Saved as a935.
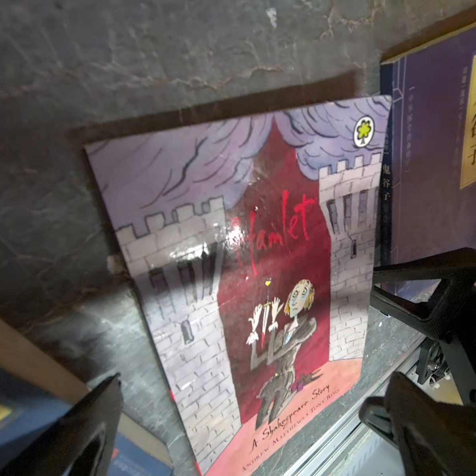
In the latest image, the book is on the right.
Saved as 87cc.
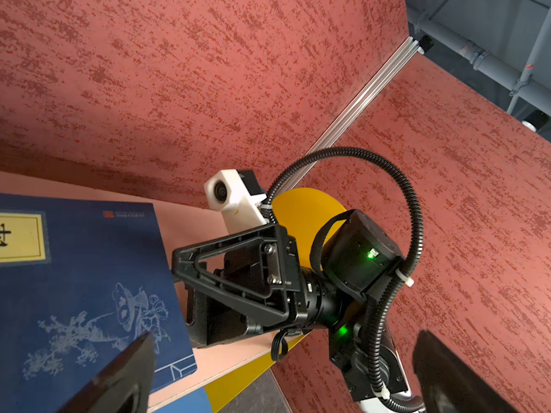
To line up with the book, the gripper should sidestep left.
